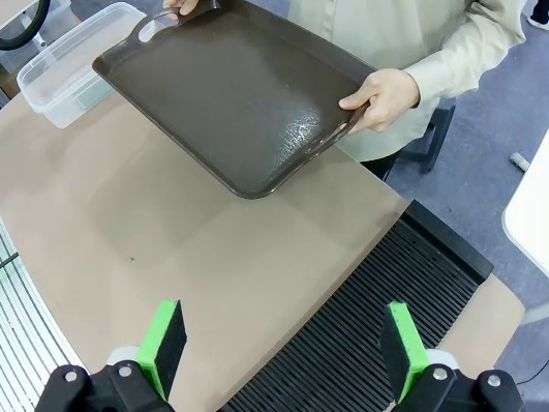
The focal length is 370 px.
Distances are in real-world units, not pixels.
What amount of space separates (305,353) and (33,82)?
83.4 cm

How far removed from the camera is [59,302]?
57.4 cm

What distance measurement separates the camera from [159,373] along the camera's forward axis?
0.104 metres

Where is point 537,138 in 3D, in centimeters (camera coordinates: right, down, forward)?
(151.1, -39.0, 175.5)

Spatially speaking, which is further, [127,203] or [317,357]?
[127,203]

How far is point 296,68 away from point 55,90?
0.637 meters

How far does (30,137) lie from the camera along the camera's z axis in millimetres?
734

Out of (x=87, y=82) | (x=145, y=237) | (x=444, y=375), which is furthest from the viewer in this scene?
(x=87, y=82)

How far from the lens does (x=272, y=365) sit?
51.2 cm

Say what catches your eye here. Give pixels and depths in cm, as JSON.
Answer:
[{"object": "rack", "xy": [360, 333], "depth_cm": 52.9}, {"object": "tray", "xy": [226, 85], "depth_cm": 53.5}]

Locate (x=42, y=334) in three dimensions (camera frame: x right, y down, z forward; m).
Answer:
(-0.507, 0.282, 0.675)

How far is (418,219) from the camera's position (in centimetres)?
57.8

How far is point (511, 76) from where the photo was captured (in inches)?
76.74

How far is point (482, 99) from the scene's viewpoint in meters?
1.864

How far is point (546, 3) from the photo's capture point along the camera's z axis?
1.900m

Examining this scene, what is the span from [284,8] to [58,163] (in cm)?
190.2

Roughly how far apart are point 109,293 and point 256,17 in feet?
1.785

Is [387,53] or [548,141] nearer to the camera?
[387,53]
